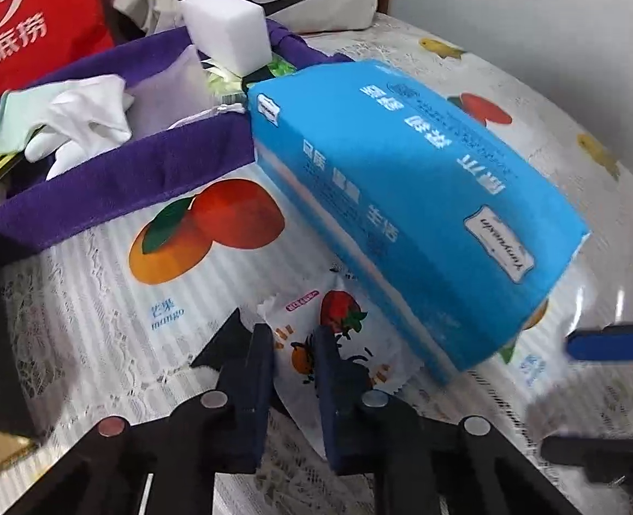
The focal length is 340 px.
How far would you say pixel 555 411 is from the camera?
0.385ft

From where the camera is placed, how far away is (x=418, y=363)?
131mm

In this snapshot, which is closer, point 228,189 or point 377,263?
point 377,263

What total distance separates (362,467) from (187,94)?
0.239m

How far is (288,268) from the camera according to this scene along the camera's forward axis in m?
0.156

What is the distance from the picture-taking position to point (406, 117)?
5.09 inches

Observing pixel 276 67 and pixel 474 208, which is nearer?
pixel 474 208

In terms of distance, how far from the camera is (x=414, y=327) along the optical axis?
0.402ft

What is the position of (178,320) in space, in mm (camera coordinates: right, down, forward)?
(-60, 28, 136)

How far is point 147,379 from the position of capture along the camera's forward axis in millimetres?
120

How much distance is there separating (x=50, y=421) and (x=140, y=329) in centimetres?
6.5

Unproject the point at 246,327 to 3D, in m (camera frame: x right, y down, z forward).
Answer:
(-0.030, 0.030, 0.138)

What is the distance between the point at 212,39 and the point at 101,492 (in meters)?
0.254

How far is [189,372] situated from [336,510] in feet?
0.262

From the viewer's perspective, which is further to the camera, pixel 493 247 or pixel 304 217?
pixel 304 217

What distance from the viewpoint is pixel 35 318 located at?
12.5 cm

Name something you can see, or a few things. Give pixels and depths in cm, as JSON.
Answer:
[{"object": "blue tissue pack", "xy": [412, 209], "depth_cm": 10.5}, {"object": "white sponge block", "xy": [226, 31], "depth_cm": 17.5}, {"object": "purple fabric basket", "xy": [123, 193], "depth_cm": 15.7}, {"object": "small white snack packet", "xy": [376, 337], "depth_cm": 13.5}]

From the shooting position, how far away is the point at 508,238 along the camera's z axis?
0.323ft
